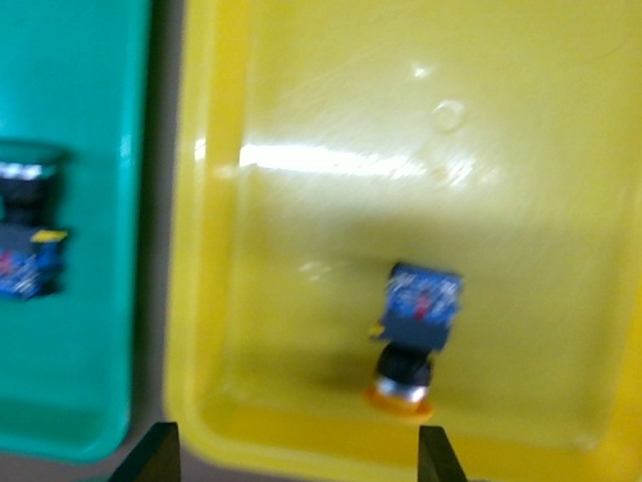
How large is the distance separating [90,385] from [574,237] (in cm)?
29.1

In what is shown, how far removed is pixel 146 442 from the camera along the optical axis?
0.137 metres

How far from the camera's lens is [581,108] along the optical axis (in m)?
0.251

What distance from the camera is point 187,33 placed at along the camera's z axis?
245 millimetres

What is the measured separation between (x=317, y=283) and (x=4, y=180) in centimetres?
17.4

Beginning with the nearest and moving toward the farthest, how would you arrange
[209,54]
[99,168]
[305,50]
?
1. [209,54]
2. [305,50]
3. [99,168]

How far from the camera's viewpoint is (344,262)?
0.897 ft

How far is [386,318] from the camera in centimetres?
24.8

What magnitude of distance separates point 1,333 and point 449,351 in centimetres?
26.9

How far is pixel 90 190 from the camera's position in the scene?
0.948ft

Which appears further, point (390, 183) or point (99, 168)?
point (99, 168)

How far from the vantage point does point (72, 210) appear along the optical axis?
0.292 meters

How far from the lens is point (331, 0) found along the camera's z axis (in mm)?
263

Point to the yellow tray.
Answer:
(497, 110)

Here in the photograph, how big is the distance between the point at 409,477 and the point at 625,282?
0.506 ft

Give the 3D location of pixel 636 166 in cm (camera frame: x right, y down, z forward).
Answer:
(16.2, -3.8, 25.0)

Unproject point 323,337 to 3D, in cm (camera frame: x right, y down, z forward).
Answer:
(0.1, 5.5, 27.8)
